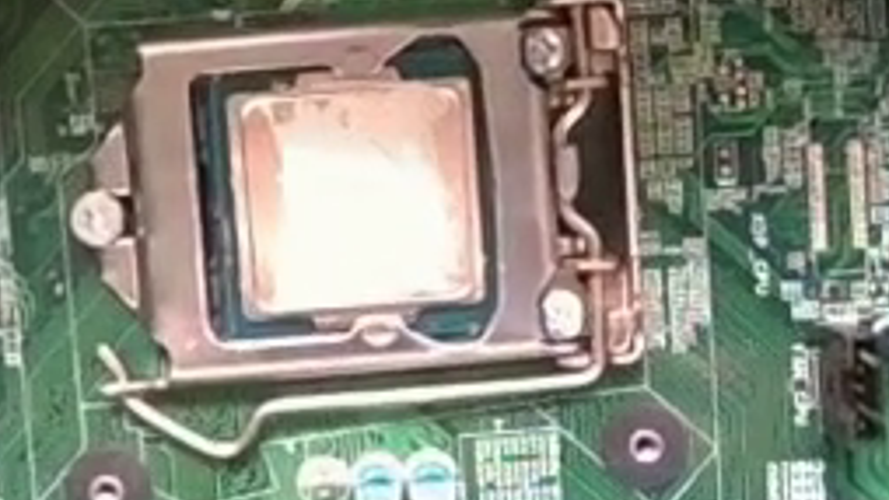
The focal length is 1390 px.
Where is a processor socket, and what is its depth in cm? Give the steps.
Location: (337, 201)
Endpoints: (88, 246), (631, 186)
Size in pixels = sqrt((631 - 88)^2 + (246 - 186)^2) = 546 px
Actual size: about 7.4 cm
Depth = focal length * actual size / size in pixels = 1390 * 7.4 / 546 = 18.8 cm
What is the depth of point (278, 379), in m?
0.187
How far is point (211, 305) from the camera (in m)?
0.186
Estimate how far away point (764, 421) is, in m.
0.194
